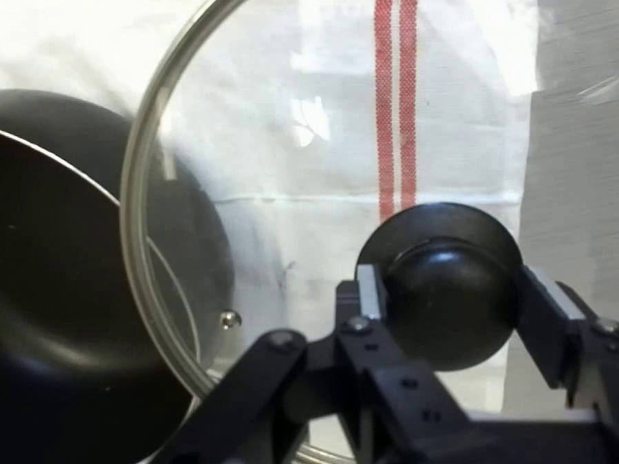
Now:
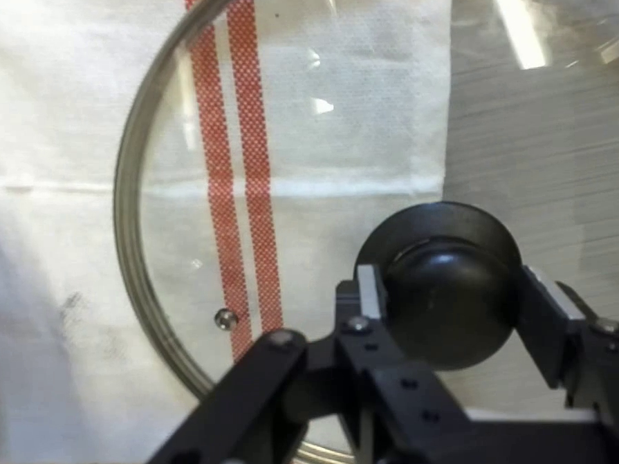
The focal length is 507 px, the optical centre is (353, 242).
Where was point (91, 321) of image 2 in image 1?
[301, 277]
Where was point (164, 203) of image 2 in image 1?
[352, 207]
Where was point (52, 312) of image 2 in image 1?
[279, 271]
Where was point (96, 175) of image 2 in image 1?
[313, 191]
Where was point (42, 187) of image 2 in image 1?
[281, 198]
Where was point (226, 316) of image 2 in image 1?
hidden
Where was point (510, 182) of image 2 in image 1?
[566, 196]
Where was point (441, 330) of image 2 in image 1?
moved
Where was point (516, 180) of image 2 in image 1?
[569, 195]
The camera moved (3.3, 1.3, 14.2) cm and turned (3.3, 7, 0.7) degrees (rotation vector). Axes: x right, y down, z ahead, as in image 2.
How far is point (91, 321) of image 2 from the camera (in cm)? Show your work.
Same point in image 1: (301, 277)
Lens distortion: small
With the camera's turn undone = (301, 277) rotated by (-3.3, -7, -0.7) degrees = (237, 309)
Shift in x = 237 - 91 = 146 px
Pixels from centre = 237 - 353 = -116 px
Depth = (focal length * move right - pixels from centre * move ahead) / shift = (507 * 3.3 - (-116) * 14.2) / 146 = (1673.1 - (-1647.2)) / 146 = 3320.3 / 146 = 22.7 cm
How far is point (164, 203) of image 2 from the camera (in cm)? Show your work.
Same point in image 1: (352, 207)
Lens distortion: small
With the camera's turn undone = (352, 207) rotated by (-3.3, -7, -0.7) degrees = (290, 237)
Shift in x = 290 - 164 = 126 px
Pixels from centre = 290 - 353 = -63 px
Depth = (focal length * move right - pixels from centre * move ahead) / shift = (507 * 3.3 - (-63) * 14.2) / 126 = (1673.1 - (-894.6)) / 126 = 2567.7 / 126 = 20.4 cm
